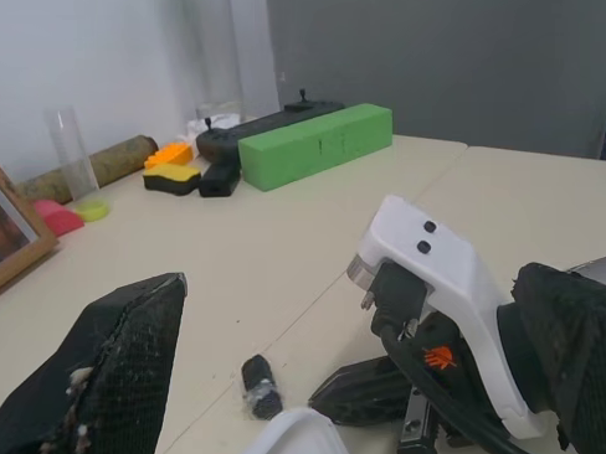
Prompt: Tell me the distance between the surface at (568, 294) and the surface at (106, 333). Answer in a sentence.
Response: As the crow flies, the surface at (568, 294) to the surface at (106, 333) is 3.0 in.

Prompt: Need depth of the surface at (76, 352) from the camera. Answer in a sentence.
Response: The surface at (76, 352) lies at roughly 2.7 in from the camera.

Prompt: Give me the depth of the surface at (335, 393). Answer in a sentence.
Response: In this image, the depth of the surface at (335, 393) is roughly 10.3 in.

